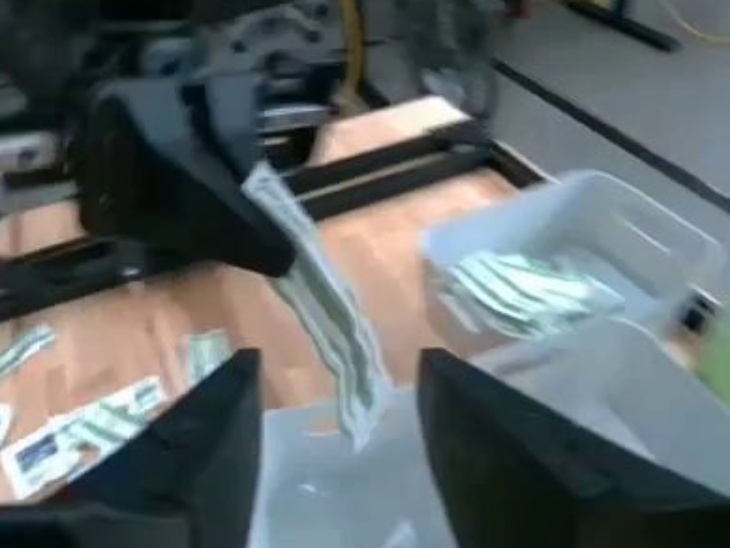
Relative to the camera, the spot at <507, 413> sits at a depth of 8.1 centimetres.
In the real scene, the spot at <77, 471> and the spot at <659, 104> are separated by 260.8 centimetres, point to point.
In this image, the depth of the spot at <235, 319> is roughly 54.5 centimetres.
From where the picture was taken, the spot at <659, 104> is about 250.6 centimetres away.
In camera coordinates, the spot at <77, 471> has a depth of 42.9 centimetres.
The spot at <507, 413> lies at a distance from the spot at <462, 334> of about 40.5 centimetres.
In this image, the depth of the spot at <462, 334> is roughly 48.0 centimetres.
